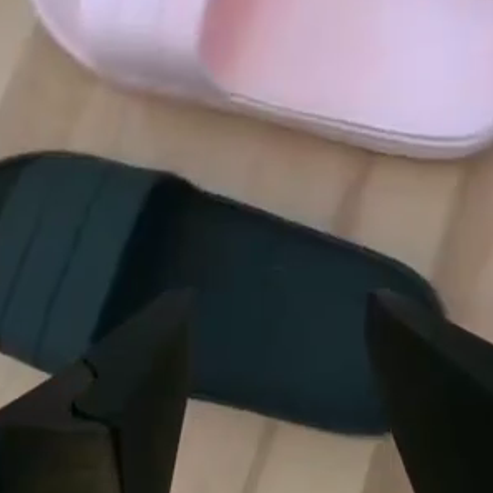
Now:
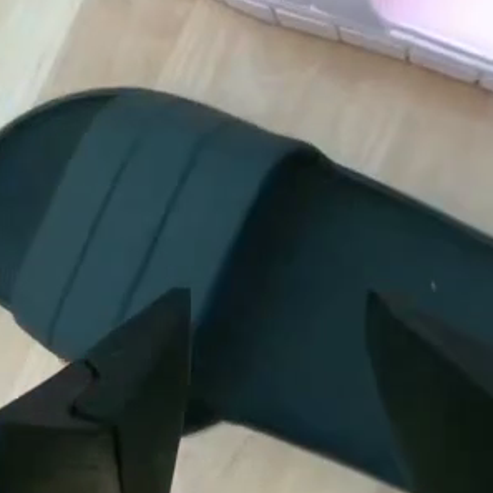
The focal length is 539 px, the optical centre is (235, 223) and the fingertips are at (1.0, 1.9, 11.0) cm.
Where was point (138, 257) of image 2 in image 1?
[60, 270]
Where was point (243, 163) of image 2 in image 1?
[132, 197]
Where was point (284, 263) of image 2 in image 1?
[171, 265]
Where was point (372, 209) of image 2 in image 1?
[231, 220]
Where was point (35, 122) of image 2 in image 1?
out of view
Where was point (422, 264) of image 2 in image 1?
[269, 255]
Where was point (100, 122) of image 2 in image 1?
[24, 179]
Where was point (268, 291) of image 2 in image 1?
[160, 288]
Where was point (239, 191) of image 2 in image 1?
[130, 211]
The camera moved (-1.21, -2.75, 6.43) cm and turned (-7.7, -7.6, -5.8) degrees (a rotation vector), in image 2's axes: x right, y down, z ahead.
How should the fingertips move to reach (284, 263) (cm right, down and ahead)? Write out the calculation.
Same point in image 1: (171, 265)
Lens distortion: small
Without the rotation = (171, 265) rotated by (7.7, 7.6, 5.8) degrees = (243, 189)
Parallax in y = 189 - 263 = -74 px
Pixels from centre = 189 - 223 = -34 px
Depth = (focal length × move down - pixels from centre × move ahead) / parallax = (539 × (-2.75) - (-34) × 6.43) / (-74) = (-1482.25 - (-218.62)) / (-74) = -1263.63 / (-74) = 17.1 cm
Right of the camera = (x - centre x) × depth / focal length = (284 - 235) × 17.1 / 539 = 1.6 cm
Down from the camera = (y - centre y) × depth / focal length = (263 - 223) × 17.1 / 539 = 1.3 cm
From the fingertips = (right, down, depth) - fingertips = (1.6, 1.3, 17.1) - (1.0, 1.9, 11.0) = (0.6, -0.6, 6.1) cm
Between the fingers? no
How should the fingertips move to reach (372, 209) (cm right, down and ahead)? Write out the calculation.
Same point in image 1: (231, 220)
Lens distortion: small
Without the rotation = (231, 220) rotated by (7.7, 7.6, 5.8) degrees = (307, 150)
Parallax in x = 307 - 372 = -65 px
Pixels from centre = 307 - 235 = 72 px
Depth = (focal length × move right - pixels from centre × move ahead) / parallax = (539 × (-1.21) - 72 × 6.43) / (-65) = (-652.19 - 462.96) / (-65) = -1115.15 / (-65) = 17.2 cm
Right of the camera = (x - centre x) × depth / focal length = (372 - 235) × 17.2 / 539 = 4.4 cm
Down from the camera = (y - centre y) × depth / focal length = (209 - 223) × 17.2 / 539 = -0.4 cm
From the fingertips = (right, down, depth) - fingertips = (4.4, -0.4, 17.2) - (1.0, 1.9, 11.0) = (3.4, -2.3, 6.2) cm
Between the fingers? no
